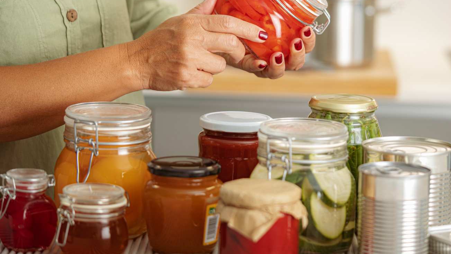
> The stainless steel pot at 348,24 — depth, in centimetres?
Roughly 211 centimetres.
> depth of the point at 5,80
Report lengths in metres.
About 1.15 metres from the camera.
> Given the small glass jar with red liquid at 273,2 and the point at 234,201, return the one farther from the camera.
It's the small glass jar with red liquid at 273,2.
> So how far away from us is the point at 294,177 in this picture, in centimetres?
97 centimetres.
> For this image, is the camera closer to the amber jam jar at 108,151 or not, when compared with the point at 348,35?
yes
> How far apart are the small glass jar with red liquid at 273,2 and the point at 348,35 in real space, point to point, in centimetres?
roughly 101 centimetres
